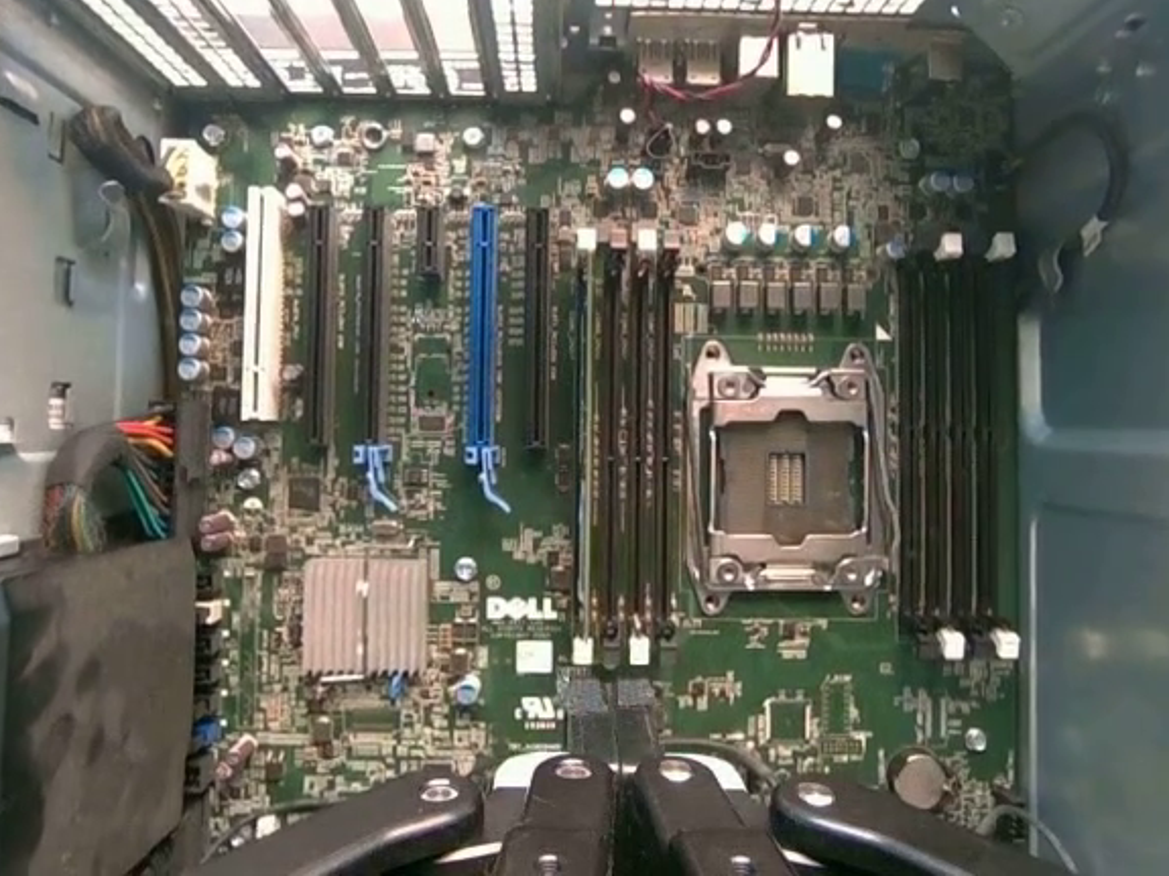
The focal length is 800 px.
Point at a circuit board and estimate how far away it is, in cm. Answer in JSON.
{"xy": [438, 494], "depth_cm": 30.7}
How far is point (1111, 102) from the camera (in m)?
0.263
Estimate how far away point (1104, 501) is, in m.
0.266
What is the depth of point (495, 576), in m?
0.307
